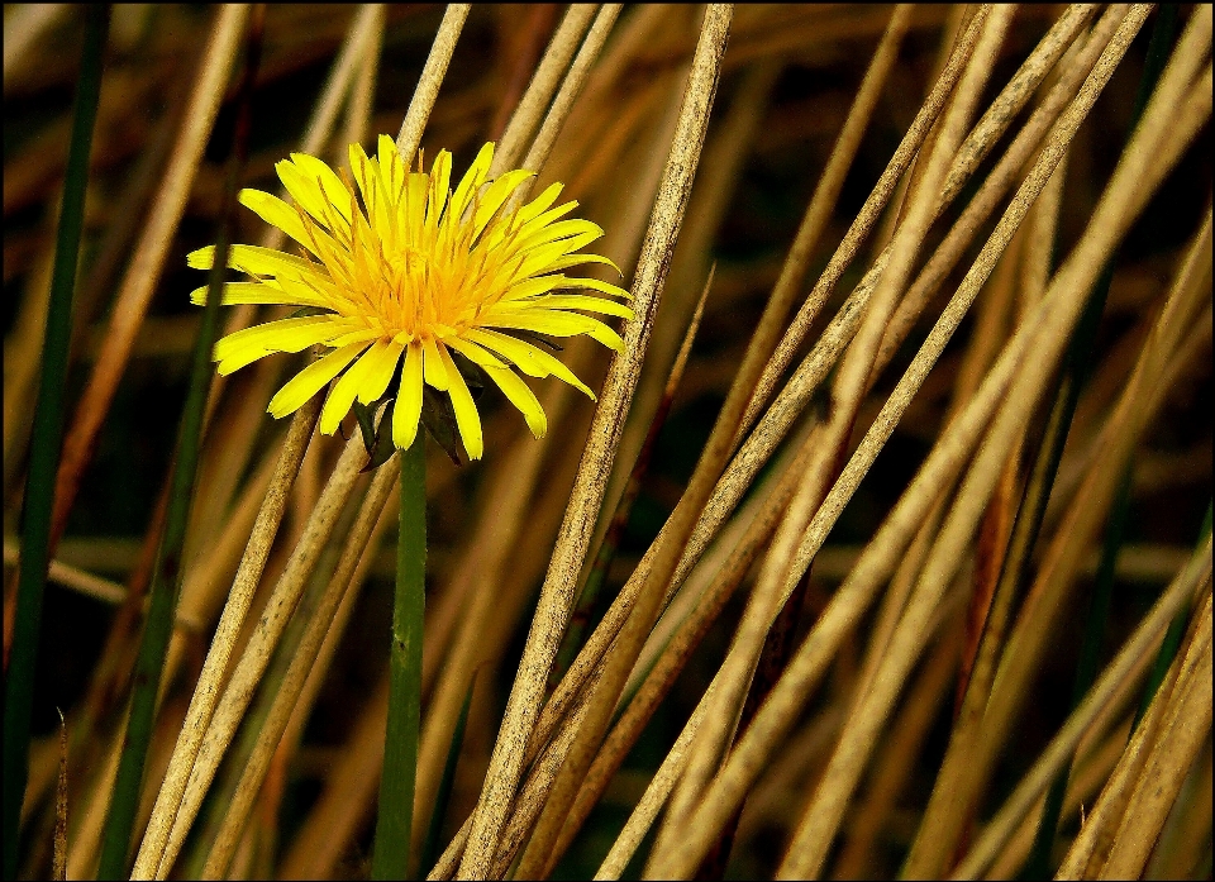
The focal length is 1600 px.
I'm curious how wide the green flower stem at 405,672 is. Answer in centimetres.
The green flower stem at 405,672: about 0.3 centimetres.

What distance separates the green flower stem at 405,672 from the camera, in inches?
The camera is 5.5 inches from the green flower stem at 405,672.

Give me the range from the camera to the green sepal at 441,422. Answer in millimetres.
138 millimetres.

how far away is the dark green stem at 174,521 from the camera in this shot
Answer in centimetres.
Its depth is about 13.4 centimetres.

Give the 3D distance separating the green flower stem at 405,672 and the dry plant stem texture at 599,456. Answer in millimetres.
I get 27 millimetres.

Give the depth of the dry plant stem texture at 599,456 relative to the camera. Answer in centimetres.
14.8 centimetres from the camera.

